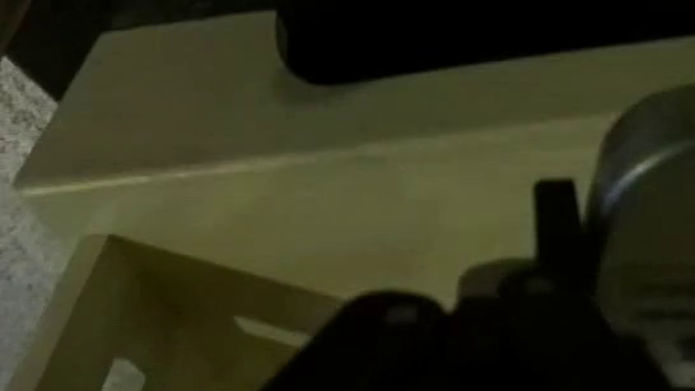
Q1. From the camera's point of view, is point 376,284 more than 750 mm away?
A1. no

Q2. which is nearer, point 75,322 or point 38,84
A2. point 75,322

Q3. checking depth order, point 8,168 or point 68,136 nearer the camera?
A3. point 68,136

Q4. the depth at point 110,371? Use mm.
A4. 364

